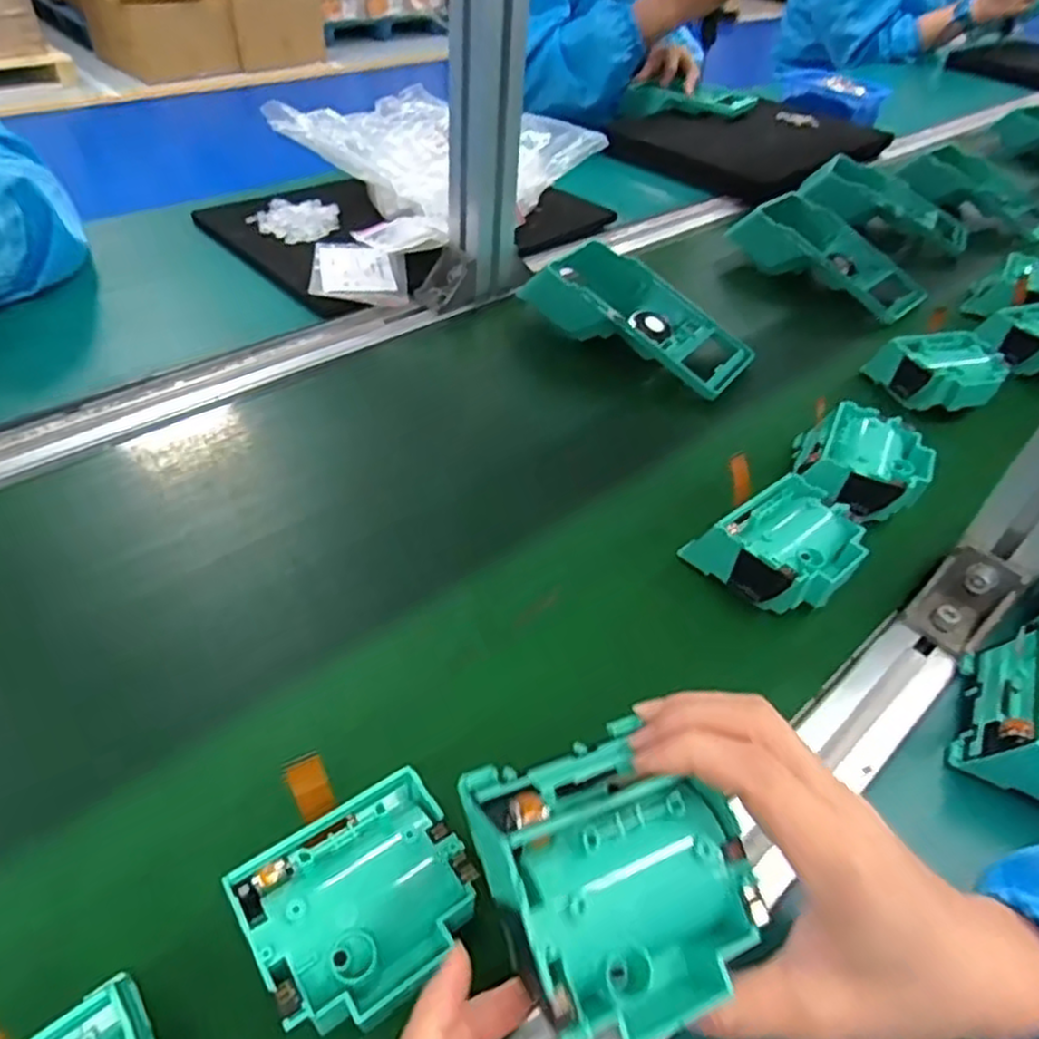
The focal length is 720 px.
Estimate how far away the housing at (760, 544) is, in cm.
40.4
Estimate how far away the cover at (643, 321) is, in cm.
58.7
